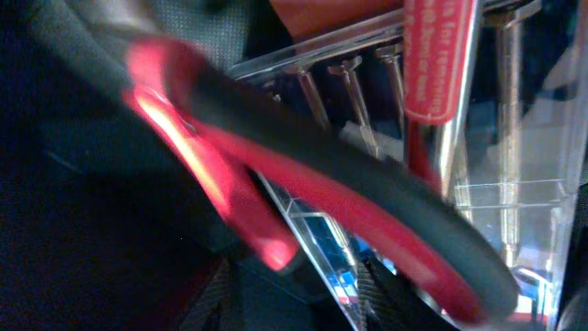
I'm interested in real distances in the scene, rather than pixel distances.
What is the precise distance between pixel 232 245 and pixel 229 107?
85 millimetres

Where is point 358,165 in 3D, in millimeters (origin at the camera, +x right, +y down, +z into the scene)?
(12, 0, 60)

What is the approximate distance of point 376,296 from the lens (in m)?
0.075

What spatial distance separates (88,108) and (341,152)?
0.249ft

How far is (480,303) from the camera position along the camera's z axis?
0.065 meters

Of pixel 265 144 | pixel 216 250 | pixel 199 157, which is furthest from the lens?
pixel 216 250

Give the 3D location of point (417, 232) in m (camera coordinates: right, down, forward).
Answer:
(0.025, 0.013, 0.060)

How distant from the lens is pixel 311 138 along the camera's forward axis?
0.198 feet

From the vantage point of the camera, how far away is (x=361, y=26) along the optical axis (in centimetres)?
7.5

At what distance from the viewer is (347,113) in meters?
0.090

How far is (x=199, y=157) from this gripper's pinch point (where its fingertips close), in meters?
0.046

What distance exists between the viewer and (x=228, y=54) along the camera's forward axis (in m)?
0.081

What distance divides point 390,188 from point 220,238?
3.49 inches

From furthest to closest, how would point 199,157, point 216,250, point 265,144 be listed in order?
point 216,250, point 199,157, point 265,144

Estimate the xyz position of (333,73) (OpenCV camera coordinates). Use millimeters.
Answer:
(10, -26, 82)

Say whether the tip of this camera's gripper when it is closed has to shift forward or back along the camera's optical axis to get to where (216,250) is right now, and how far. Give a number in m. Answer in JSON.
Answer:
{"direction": "forward", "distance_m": 0.037}

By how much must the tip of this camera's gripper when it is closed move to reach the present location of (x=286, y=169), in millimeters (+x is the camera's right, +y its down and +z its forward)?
(-1, -33, -34)

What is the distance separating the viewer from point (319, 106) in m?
0.089

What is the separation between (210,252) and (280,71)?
87 millimetres

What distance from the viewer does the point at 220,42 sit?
7.9 centimetres

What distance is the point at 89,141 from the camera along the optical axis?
93 mm

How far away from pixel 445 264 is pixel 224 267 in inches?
2.38

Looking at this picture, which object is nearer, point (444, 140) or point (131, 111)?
point (444, 140)

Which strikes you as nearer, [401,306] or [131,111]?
[401,306]

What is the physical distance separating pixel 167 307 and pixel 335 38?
7.4cm

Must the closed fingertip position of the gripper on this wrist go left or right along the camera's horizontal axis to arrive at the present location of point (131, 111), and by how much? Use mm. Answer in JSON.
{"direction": "left", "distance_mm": 48}

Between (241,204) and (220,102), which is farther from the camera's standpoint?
(241,204)
